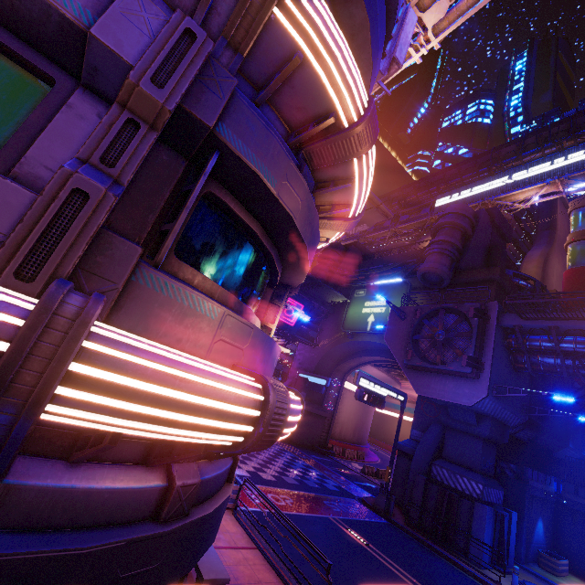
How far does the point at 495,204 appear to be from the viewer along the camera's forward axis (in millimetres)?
43562

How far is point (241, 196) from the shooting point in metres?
4.06

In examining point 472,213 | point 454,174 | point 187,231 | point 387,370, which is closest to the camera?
point 187,231

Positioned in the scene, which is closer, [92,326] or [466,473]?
[92,326]

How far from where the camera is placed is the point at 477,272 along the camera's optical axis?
2378cm

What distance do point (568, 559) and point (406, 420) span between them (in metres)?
48.3

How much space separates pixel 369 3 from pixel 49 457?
859 cm

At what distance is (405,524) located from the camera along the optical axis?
55.3 ft

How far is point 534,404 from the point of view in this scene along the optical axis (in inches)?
834

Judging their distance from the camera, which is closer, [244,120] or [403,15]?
[244,120]

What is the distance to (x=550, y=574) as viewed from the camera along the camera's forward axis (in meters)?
17.0

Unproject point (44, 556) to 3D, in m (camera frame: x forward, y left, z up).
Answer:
(2.27, 1.93, -2.05)

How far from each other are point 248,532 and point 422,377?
43.7 feet

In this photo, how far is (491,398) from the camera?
15.8 m

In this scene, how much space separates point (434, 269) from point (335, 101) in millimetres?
22272

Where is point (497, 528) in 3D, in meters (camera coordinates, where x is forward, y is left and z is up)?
(15.53, -10.90, -12.55)

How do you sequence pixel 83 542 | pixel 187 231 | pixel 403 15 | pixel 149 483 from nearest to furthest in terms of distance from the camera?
pixel 83 542 → pixel 149 483 → pixel 187 231 → pixel 403 15

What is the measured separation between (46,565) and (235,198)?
13.3ft

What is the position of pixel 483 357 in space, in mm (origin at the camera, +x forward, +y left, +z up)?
(16281, -10659, -3638)

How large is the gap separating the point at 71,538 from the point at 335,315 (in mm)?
33946

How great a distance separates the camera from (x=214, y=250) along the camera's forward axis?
164 inches

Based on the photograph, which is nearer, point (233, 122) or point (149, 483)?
point (149, 483)

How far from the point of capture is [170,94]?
274 centimetres
